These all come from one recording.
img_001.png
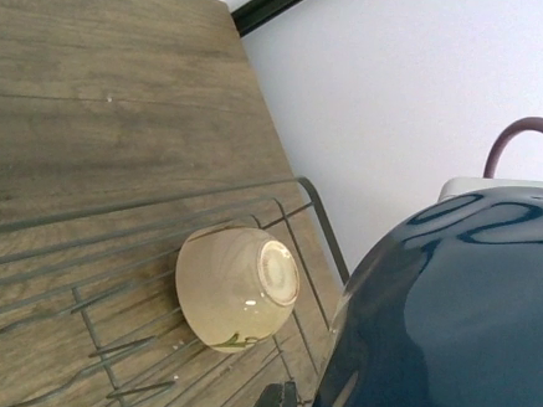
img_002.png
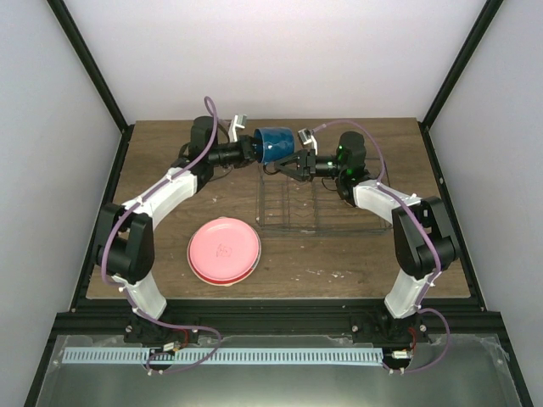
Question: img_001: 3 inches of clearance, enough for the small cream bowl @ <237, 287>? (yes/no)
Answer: no

